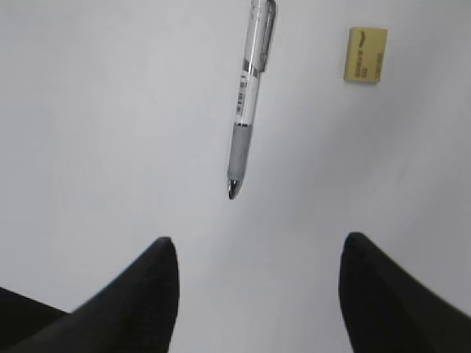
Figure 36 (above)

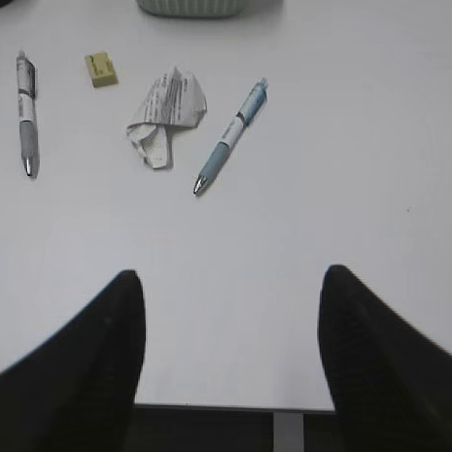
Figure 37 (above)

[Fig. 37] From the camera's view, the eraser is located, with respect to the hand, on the left.
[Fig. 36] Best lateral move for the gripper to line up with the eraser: right.
